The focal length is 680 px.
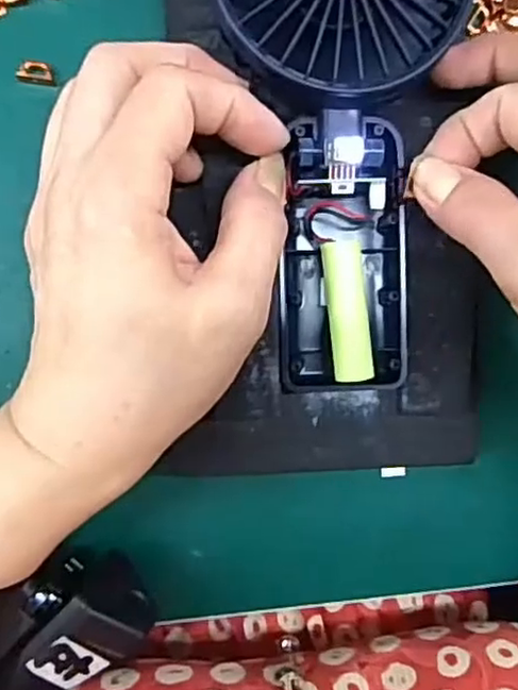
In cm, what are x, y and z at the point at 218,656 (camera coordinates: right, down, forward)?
(-1.7, 14.0, 30.2)

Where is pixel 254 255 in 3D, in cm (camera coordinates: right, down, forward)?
(0.0, -2.7, 21.1)

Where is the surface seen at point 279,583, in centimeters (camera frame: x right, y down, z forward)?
(1.0, 10.1, 28.3)

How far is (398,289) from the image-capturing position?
0.244m

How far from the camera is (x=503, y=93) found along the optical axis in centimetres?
22.3

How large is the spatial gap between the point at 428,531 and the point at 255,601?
78mm

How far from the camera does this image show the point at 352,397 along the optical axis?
260 mm

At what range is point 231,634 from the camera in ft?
0.998

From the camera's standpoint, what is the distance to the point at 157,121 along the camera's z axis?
19.6 cm

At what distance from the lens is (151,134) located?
0.195m

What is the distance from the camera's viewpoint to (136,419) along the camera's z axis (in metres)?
0.200

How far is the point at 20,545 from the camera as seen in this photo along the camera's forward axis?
0.207 metres

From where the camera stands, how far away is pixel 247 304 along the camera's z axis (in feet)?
0.670
